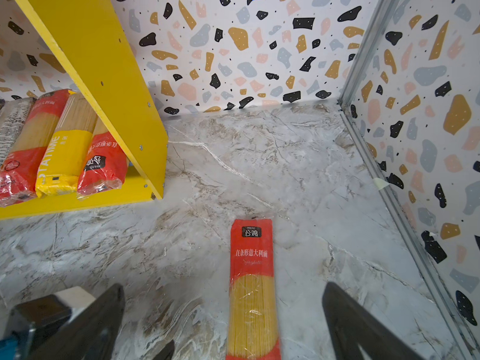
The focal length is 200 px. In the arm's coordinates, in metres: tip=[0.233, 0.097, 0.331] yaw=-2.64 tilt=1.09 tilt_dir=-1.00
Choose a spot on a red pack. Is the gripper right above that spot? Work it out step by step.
Red pack: pixel (253, 325)
Where the gripper would land: (246, 319)
Error right in the picture ≈ 0.012 m
Error up in the picture ≈ -0.009 m
Picture right, in the arm's axes = (cos(yaw), sin(yaw)) = (cos(-2.64), sin(-2.64)) = (-0.877, -0.481)
Picture up, in the arm's axes = (-sin(yaw), cos(yaw)) = (0.481, -0.877)
Move = error right × picture right + error up × picture up = 0.012 × (-0.877, -0.481) + (-0.009) × (0.481, -0.877) = (-0.015, 0.002) m
Goal = tip + move = (0.233, 0.097) + (-0.015, 0.002) = (0.218, 0.099) m
Length of the move = √((-0.015)² + 0.002²) = 0.015 m
Lined up (within 0.02 m)? 0.015 < 0.02, so yes
